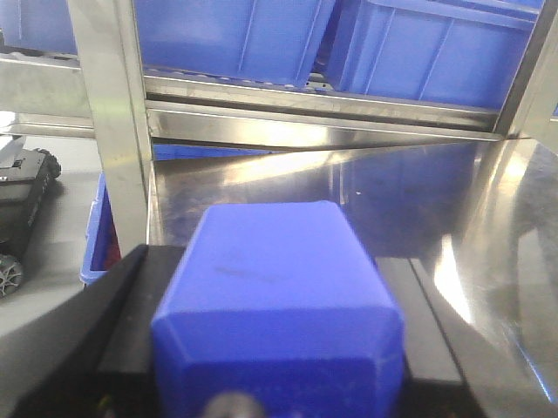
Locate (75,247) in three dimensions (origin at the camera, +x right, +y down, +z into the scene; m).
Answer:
(-0.613, 0.194, 1.392)

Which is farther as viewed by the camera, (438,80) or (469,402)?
(438,80)

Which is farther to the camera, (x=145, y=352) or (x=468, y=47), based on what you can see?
(x=468, y=47)

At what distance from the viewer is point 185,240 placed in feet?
1.507

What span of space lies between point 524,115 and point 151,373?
0.752 metres

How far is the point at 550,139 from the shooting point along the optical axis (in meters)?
0.782

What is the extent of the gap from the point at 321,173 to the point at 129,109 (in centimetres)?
25.7

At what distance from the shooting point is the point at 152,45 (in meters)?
0.598

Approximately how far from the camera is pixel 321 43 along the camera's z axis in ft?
2.298

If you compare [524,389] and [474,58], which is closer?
[524,389]

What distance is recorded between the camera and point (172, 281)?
81 millimetres

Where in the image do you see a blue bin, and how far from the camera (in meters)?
(100,236), 0.938 meters

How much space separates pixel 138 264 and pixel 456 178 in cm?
57.0

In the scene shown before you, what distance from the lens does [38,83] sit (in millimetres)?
529

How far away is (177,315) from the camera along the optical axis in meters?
0.070

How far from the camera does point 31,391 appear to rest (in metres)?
0.058

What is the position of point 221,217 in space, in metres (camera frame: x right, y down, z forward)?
(-0.013, 0.008, 0.118)

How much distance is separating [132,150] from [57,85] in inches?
4.60
